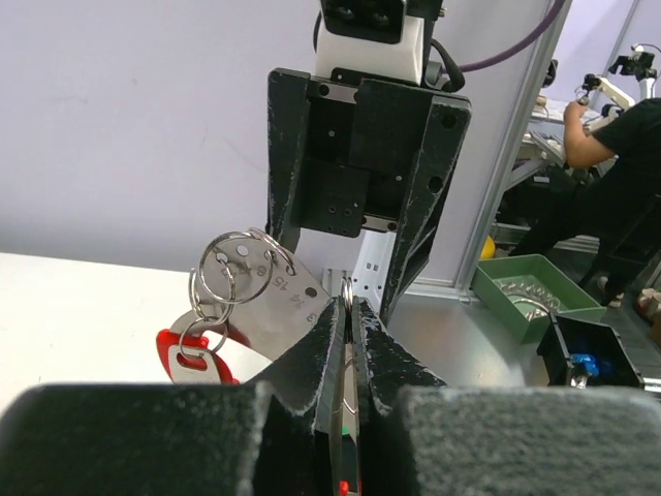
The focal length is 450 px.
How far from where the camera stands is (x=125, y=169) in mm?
811

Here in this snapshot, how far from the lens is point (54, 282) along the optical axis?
31.58 inches

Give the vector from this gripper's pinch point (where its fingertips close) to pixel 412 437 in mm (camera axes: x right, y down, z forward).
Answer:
(-1, -6, -116)

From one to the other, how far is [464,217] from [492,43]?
1.010ft

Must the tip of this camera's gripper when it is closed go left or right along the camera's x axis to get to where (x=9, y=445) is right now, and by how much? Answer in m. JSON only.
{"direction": "left", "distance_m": 0.030}

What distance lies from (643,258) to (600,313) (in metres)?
1.20

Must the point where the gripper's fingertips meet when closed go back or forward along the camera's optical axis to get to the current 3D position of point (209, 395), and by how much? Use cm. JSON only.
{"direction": "back", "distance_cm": 11.5}

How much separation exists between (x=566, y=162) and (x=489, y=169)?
49.69 inches

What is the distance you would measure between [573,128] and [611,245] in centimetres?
49.4

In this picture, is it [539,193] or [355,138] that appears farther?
[539,193]

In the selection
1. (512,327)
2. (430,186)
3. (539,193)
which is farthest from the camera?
(539,193)

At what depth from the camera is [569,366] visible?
0.66 metres

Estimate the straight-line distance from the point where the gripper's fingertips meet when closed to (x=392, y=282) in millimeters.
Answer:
76

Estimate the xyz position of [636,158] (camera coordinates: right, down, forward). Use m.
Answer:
(1.064, -0.311, 1.484)

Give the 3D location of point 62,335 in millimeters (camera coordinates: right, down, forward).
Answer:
(-406, 133, 699)

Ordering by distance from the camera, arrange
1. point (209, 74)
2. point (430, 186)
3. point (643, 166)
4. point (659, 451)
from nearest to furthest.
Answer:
1. point (659, 451)
2. point (430, 186)
3. point (209, 74)
4. point (643, 166)

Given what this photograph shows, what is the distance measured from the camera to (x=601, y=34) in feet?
8.87

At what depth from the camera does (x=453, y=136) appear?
22.1cm

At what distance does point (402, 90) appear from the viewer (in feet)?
0.75

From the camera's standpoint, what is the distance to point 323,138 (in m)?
0.25

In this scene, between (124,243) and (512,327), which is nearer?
(512,327)

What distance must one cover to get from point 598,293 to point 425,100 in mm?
2327

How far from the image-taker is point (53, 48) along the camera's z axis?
2.324 ft

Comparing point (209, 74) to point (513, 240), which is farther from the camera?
point (513, 240)

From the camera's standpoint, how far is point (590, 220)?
171.4 centimetres

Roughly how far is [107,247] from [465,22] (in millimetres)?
756

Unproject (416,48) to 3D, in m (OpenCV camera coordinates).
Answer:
(0.044, -0.100, 0.223)
